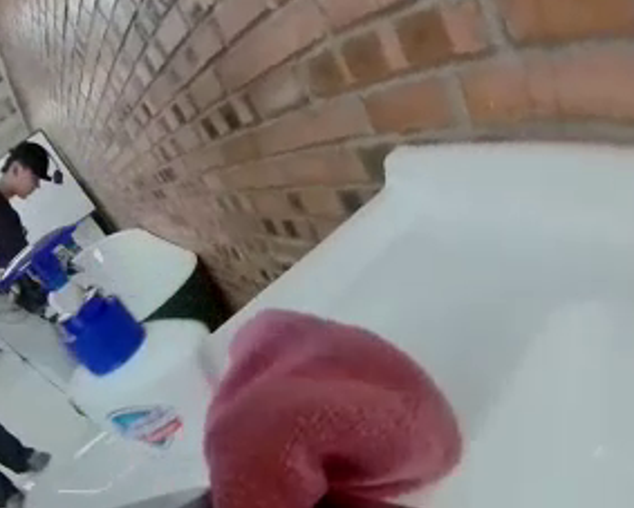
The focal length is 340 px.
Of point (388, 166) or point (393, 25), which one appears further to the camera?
point (388, 166)

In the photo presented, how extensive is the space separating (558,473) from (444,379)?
0.281 ft

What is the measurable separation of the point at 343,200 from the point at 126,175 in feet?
4.152

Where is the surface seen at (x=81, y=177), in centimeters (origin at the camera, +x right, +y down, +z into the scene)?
(-193.6, -72.5, 247.5)

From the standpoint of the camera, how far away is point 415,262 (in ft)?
0.959

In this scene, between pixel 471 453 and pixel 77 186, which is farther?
pixel 77 186

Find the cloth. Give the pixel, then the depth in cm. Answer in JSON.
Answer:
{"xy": [312, 412], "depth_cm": 8.0}

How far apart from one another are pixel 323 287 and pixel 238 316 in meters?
0.080

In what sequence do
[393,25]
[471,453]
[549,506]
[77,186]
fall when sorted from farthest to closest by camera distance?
[77,186]
[393,25]
[471,453]
[549,506]

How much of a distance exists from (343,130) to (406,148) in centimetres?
9.5

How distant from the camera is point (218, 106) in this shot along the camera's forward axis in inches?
23.52

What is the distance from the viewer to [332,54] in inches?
14.99

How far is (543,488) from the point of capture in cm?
13.0

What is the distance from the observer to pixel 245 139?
612 mm

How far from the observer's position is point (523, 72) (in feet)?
0.856

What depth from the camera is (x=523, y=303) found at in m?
0.218

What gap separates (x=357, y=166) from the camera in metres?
0.467

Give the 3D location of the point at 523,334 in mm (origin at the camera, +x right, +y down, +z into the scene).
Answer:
(133, 46, 201)
